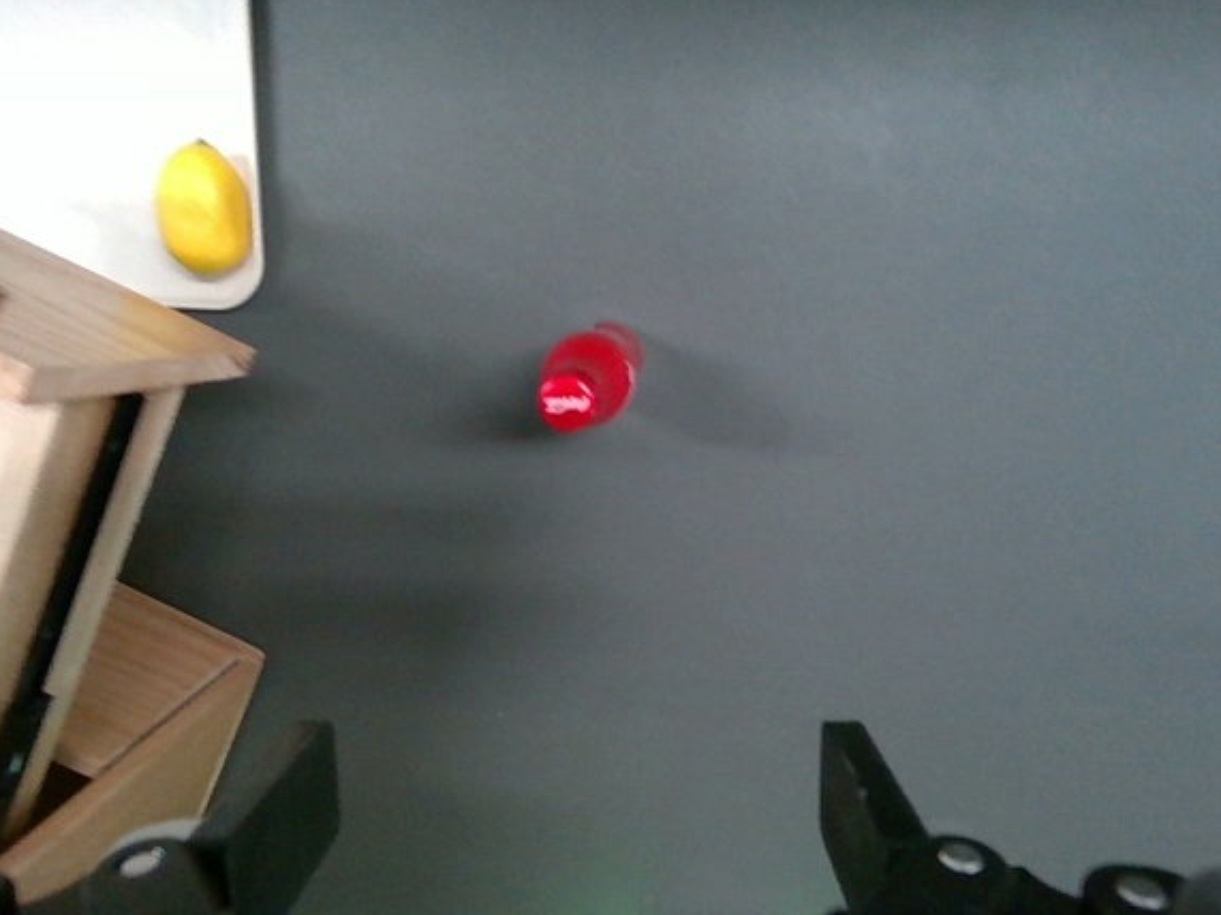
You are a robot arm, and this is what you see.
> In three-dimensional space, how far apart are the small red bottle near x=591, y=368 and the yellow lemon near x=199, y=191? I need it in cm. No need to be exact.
30 cm
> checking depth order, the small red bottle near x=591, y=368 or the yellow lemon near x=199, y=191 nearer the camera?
The small red bottle
